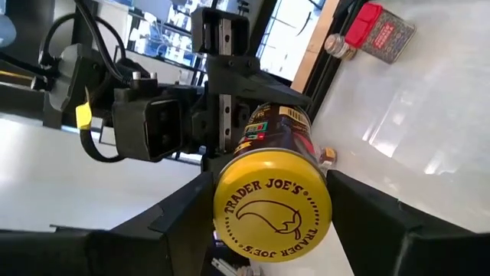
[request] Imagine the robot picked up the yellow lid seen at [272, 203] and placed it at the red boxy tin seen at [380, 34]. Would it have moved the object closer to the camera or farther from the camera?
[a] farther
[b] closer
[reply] [a]
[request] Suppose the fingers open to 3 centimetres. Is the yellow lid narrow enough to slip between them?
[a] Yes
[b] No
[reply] [b]
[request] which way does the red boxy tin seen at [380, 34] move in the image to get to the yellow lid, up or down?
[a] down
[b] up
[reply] [a]
